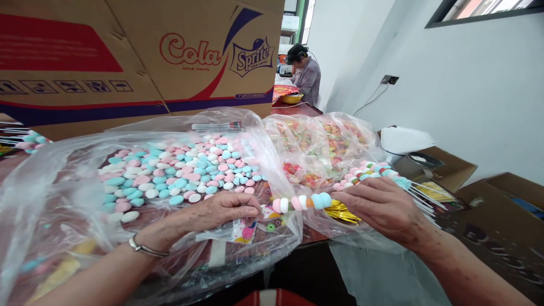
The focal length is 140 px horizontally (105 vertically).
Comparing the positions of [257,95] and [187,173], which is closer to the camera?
[187,173]

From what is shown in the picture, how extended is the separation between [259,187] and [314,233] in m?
0.188

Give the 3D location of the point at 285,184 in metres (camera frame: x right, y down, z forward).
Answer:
(0.032, 0.098, 0.317)

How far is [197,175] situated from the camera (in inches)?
14.16

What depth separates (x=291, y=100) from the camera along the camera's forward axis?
1.022 metres

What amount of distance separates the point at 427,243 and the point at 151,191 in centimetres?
49.7

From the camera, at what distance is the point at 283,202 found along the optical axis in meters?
0.216

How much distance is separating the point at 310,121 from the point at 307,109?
55.1cm

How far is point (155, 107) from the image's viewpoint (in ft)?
1.411

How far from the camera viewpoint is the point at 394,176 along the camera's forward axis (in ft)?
1.027

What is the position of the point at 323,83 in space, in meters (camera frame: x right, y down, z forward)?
(0.767, -1.370, 1.998)

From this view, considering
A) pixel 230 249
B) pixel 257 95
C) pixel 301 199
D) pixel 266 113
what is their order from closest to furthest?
1. pixel 301 199
2. pixel 230 249
3. pixel 257 95
4. pixel 266 113

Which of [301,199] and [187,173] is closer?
[301,199]

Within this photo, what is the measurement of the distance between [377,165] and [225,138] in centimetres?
44.1

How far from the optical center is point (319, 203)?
19.7 centimetres

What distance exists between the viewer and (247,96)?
0.564m

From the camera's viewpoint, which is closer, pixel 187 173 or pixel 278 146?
pixel 187 173

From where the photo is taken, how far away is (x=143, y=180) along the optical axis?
0.345m

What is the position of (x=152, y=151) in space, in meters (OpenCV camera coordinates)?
(-0.312, -0.006, 0.385)

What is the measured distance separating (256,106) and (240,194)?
0.557 metres

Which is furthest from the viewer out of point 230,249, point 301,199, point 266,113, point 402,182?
point 266,113

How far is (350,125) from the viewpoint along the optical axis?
577mm

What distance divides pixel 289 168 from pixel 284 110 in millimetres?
775
